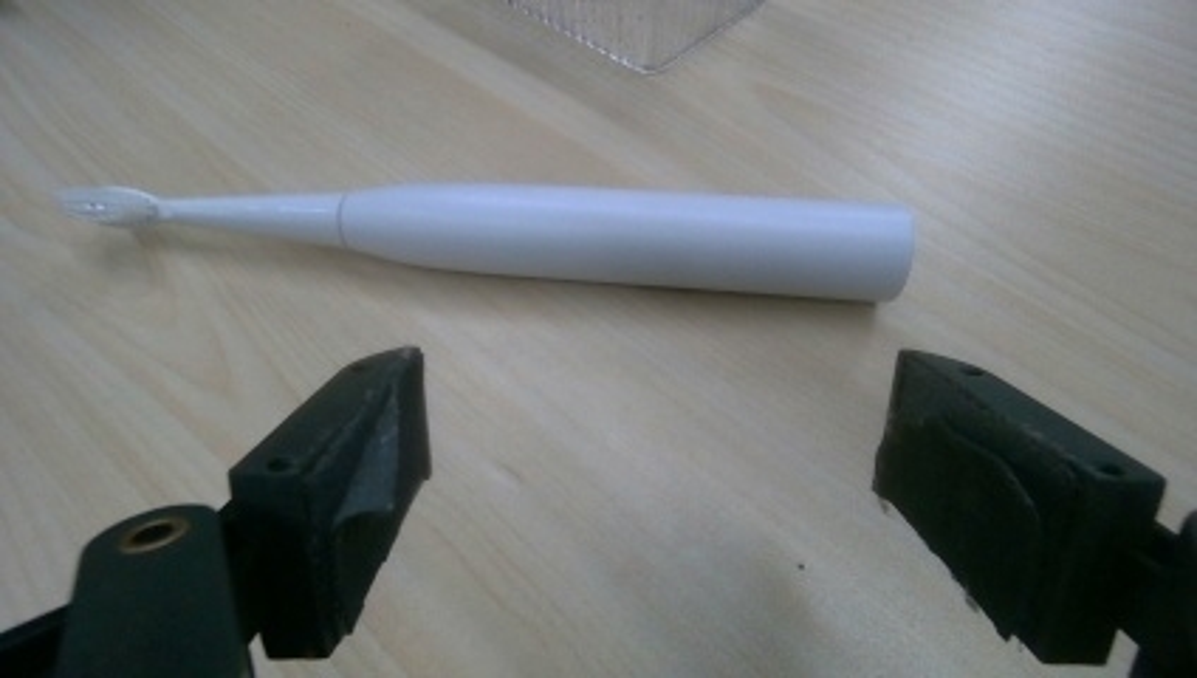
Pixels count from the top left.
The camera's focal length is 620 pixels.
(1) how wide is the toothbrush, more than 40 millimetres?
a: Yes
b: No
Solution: b
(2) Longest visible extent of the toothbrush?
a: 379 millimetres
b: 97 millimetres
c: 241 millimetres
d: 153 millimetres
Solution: c
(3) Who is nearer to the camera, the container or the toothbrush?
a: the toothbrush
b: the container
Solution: a
